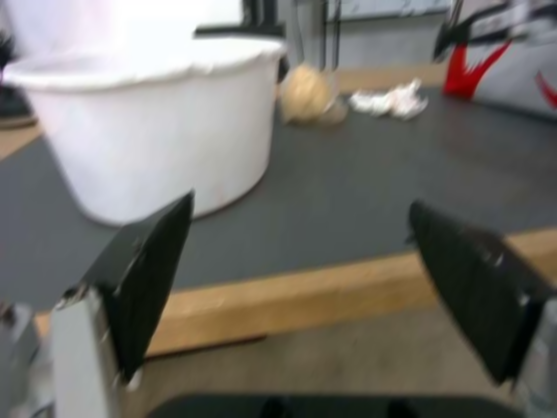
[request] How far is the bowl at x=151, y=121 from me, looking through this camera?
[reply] about 0.180 metres
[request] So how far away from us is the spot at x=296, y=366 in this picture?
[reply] about 1.058 metres
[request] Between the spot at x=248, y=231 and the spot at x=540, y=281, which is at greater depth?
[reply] the spot at x=248, y=231
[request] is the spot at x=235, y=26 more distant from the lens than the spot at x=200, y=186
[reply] yep
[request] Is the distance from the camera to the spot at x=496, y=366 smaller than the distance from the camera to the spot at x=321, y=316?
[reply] yep
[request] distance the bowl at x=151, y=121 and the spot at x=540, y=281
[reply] about 0.193 metres
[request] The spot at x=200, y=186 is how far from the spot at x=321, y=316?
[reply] about 0.114 metres
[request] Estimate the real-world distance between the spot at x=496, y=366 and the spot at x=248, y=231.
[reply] about 0.165 metres
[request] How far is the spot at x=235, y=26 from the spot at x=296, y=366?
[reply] about 0.880 metres
